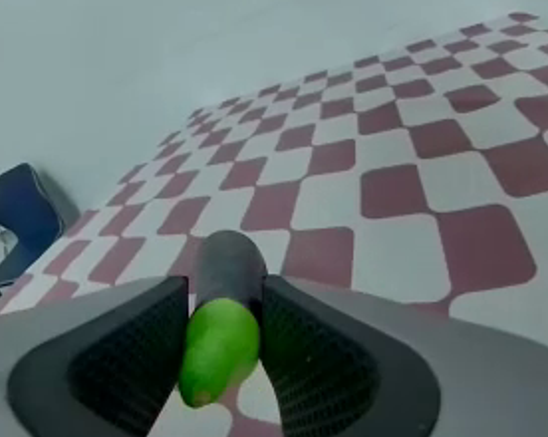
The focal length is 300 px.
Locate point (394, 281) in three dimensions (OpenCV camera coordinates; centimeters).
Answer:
(9.3, 5.1, 23.9)

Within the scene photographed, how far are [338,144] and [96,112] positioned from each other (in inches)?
40.31

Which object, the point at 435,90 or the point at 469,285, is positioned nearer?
the point at 469,285

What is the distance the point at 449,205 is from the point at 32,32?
1.423 meters

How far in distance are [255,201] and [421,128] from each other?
0.242 metres

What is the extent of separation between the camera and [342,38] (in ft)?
2.227

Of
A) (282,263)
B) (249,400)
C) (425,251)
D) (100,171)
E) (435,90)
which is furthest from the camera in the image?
(100,171)

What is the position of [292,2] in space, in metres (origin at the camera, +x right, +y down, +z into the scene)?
(0.065, -0.538, 0.634)

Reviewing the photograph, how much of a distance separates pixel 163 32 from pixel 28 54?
2.376ft

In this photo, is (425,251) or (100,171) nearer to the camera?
(425,251)

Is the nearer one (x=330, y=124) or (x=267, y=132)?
(x=330, y=124)

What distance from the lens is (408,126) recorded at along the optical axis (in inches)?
15.37

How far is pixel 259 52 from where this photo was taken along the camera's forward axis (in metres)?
0.741

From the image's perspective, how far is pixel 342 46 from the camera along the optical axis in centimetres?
69.4

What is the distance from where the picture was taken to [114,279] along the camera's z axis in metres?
0.355

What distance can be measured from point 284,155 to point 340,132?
0.311 ft

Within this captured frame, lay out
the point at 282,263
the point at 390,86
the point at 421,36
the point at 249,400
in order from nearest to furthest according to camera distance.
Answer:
the point at 249,400 → the point at 282,263 → the point at 390,86 → the point at 421,36

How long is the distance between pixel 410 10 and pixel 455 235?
649 mm

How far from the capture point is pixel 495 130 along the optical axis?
1.020ft

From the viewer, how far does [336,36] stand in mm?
677

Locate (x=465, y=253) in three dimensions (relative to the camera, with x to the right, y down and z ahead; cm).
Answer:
(14.9, 3.3, 22.8)

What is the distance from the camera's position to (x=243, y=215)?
1.228 feet

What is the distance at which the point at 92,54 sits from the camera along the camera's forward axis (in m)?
0.829
